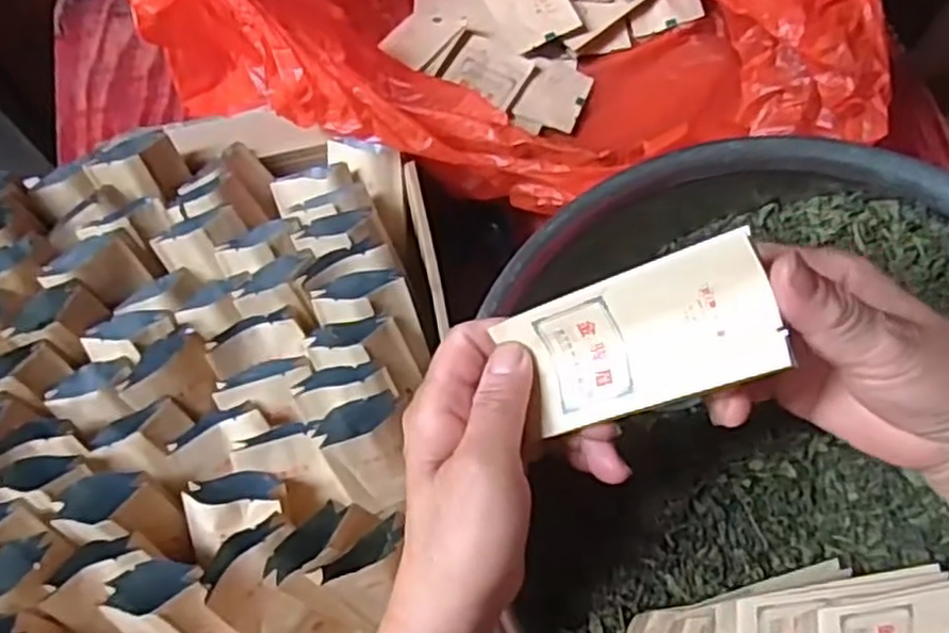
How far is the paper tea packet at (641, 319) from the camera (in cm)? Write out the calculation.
Edges: (532, 425), (788, 330)
True span ~ 10.3 cm
Span in pixels = sqrt((788 - 532)**2 + (425 - 330)**2) = 273 px
Focal length ~ 790 px
Depth = focal length * true span / span in pixels = 790 * 10.3 / 273 = 29.8 cm
